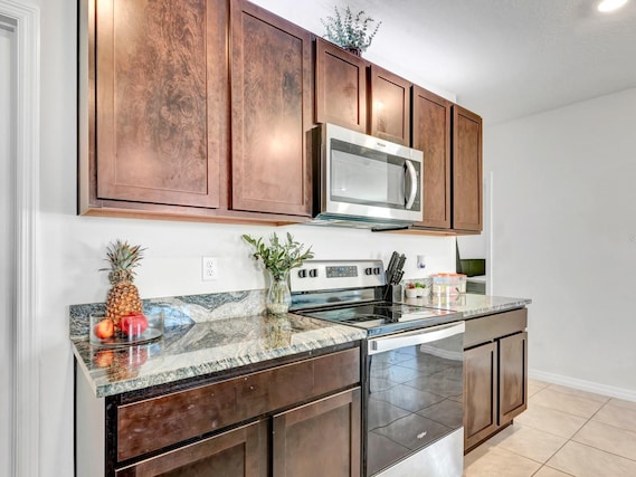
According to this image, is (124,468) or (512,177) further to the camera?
(512,177)

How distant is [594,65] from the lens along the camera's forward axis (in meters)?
2.86

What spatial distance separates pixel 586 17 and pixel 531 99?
52.3 inches

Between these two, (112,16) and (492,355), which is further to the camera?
(492,355)

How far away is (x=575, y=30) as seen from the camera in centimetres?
240

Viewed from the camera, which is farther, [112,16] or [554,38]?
[554,38]

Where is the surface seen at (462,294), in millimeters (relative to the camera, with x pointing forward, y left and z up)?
(2941, -1105, -428)

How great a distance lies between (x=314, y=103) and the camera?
1.85 meters

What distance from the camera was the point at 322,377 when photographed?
4.67 feet

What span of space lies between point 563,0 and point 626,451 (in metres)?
2.73

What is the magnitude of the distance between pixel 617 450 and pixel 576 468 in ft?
1.48

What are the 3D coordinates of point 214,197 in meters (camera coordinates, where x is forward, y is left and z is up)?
(1.51, 0.41, 0.16)

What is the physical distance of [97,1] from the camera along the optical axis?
1.27 m

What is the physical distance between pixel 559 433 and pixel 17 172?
3.42 metres

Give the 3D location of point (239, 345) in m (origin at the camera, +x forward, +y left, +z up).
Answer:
(1.32, 0.27, -0.37)

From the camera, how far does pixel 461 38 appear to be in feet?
8.20

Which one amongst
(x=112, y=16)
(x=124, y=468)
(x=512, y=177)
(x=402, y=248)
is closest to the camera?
(x=124, y=468)

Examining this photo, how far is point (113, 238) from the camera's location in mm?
1558

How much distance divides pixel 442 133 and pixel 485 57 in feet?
2.31

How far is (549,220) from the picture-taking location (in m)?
3.76

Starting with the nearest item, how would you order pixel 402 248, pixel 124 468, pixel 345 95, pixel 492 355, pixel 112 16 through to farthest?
pixel 124 468 → pixel 112 16 → pixel 345 95 → pixel 492 355 → pixel 402 248

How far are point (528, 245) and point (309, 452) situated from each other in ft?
11.2

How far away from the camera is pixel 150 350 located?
127cm
